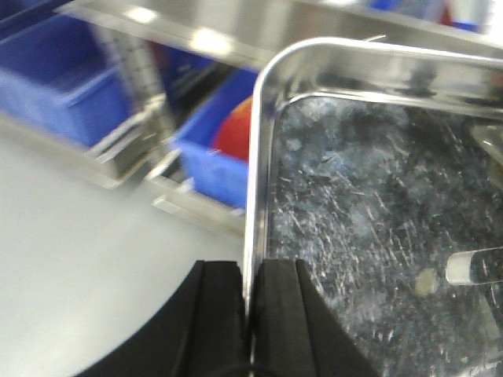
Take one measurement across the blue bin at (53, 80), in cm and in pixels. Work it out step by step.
Actual span ≈ 44.9 cm
Opposite edges: (28, 28), (84, 146)
Span in the image = √((84 - 28)² + (146 - 28)²) = 131 px
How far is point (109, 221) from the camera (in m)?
1.063
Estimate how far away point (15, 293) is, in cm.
102.0
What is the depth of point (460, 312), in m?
0.180
